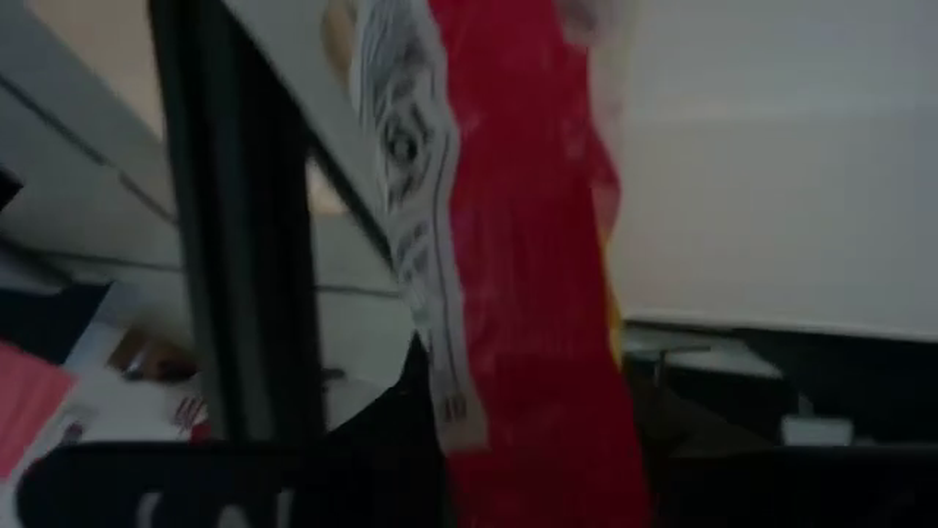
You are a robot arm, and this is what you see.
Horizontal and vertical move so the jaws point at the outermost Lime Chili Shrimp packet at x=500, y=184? Move 0.6 cm to the left and 4.4 cm up.
